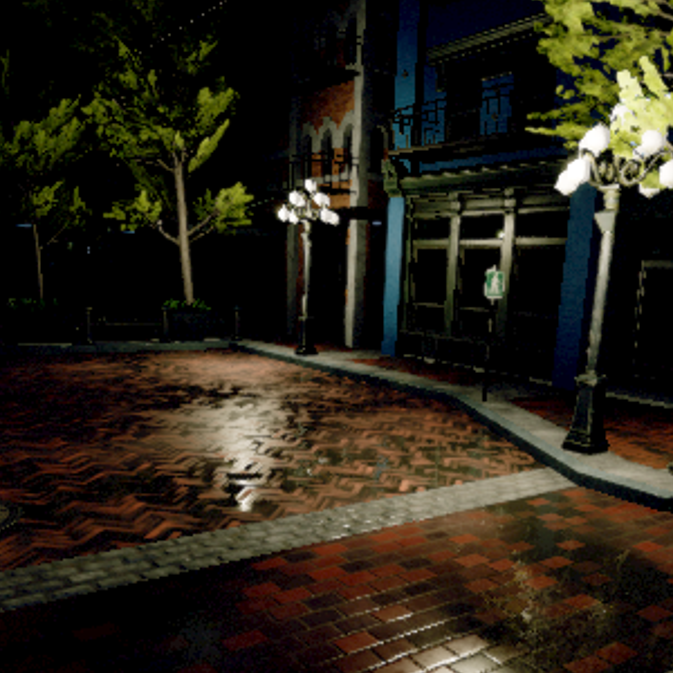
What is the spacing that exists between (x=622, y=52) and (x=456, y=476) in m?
5.06

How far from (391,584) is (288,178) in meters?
17.4

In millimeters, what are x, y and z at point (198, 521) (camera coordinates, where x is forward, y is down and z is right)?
(5744, 1531, -1119)

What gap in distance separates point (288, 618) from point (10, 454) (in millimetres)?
4729

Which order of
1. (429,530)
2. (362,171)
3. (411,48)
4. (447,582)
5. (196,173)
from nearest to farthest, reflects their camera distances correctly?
(447,582) → (429,530) → (411,48) → (362,171) → (196,173)

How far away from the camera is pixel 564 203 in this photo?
1299cm

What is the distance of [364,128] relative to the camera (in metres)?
18.1

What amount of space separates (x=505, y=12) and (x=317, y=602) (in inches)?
510

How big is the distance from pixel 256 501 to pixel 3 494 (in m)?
2.22

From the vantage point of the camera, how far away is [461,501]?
21.2 feet

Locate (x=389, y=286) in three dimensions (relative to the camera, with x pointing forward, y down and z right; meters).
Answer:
(16.73, -1.06, 1.24)

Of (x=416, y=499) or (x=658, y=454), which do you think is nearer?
(x=416, y=499)

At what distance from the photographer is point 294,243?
68.2ft

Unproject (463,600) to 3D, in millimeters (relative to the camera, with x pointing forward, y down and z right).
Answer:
(4417, 1708, 824)

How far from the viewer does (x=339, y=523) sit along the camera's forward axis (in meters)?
5.76

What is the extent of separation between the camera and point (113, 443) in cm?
823

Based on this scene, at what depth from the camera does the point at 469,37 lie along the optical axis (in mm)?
14719

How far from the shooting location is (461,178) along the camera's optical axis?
1468cm

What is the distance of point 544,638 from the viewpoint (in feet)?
13.0

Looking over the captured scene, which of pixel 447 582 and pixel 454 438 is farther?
pixel 454 438

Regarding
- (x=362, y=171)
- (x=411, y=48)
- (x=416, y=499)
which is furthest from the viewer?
(x=362, y=171)

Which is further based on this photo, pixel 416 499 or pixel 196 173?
pixel 196 173

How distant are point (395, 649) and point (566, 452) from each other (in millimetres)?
4770
